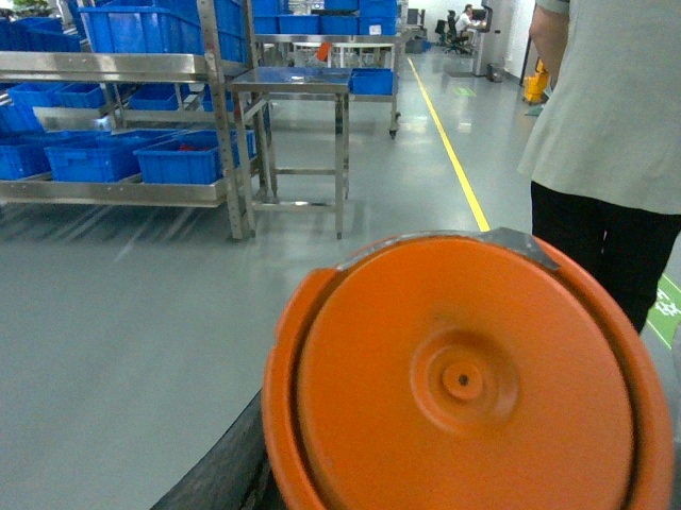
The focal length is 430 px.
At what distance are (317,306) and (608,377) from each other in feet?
0.159

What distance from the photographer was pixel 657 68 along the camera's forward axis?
81.6 cm

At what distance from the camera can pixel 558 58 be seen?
1027 millimetres

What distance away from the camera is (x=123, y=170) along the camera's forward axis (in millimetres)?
2070

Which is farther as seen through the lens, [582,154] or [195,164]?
[195,164]

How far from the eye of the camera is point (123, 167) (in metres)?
2.068

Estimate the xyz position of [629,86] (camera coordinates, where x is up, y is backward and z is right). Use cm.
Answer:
(35.5, -84.3, 55.9)

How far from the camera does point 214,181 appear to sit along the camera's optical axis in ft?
6.593

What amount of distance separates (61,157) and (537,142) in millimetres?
2050

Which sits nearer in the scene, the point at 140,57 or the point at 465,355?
the point at 465,355

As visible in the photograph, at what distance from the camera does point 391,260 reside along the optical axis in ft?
0.246

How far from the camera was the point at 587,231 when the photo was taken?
1030 millimetres

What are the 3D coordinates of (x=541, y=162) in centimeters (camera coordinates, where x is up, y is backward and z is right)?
(24.6, -101.8, 46.1)

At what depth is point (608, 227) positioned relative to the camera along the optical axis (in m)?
1.019

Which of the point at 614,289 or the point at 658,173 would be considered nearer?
the point at 658,173

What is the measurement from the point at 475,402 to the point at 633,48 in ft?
3.357

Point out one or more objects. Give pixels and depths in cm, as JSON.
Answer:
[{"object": "orange cap", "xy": [463, 377], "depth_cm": 7.3}]

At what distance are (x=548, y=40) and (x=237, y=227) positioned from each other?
1617 millimetres
